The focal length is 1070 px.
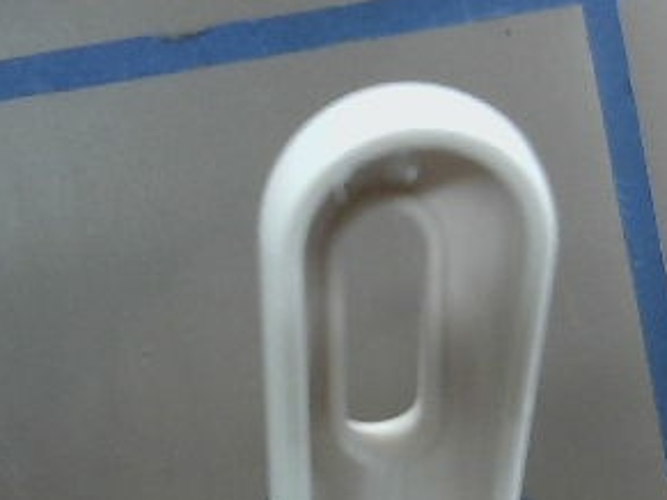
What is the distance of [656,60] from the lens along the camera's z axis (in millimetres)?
293

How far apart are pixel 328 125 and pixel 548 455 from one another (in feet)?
0.611

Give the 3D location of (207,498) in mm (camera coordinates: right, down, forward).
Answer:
(-32, 64, 272)

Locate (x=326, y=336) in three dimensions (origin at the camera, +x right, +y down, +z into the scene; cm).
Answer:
(-0.1, 1.2, 14.4)

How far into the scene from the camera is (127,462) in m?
0.269

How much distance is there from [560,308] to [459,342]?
15.7 cm

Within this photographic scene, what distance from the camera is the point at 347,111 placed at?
0.126m

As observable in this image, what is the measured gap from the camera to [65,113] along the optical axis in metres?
0.268

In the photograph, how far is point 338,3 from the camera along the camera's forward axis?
0.279 metres

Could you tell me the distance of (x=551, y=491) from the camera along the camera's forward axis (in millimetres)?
288

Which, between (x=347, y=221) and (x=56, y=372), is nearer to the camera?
(x=347, y=221)

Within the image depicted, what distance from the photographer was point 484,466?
0.139 m

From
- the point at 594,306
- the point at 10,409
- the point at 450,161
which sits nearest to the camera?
the point at 450,161

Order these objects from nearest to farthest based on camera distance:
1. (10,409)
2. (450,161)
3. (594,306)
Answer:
(450,161), (10,409), (594,306)

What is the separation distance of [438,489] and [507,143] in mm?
50

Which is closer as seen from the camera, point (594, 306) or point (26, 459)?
point (26, 459)

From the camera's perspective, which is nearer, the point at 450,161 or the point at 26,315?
the point at 450,161

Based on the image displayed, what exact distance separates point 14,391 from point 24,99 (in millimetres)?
73

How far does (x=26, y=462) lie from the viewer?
0.869ft

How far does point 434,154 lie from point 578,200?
0.171 m

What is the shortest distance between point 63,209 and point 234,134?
0.155 ft

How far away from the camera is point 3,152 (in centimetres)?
26.5

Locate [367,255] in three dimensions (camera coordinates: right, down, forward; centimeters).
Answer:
(0.9, 0.2, 28.0)
